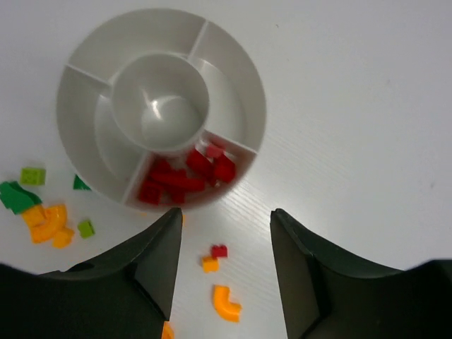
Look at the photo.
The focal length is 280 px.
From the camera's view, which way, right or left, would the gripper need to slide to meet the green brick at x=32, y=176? Left
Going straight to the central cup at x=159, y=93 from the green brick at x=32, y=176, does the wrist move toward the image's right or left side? Right
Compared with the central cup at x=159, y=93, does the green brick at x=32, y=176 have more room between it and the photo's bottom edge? No
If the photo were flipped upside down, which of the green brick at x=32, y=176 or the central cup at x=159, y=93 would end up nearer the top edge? The green brick
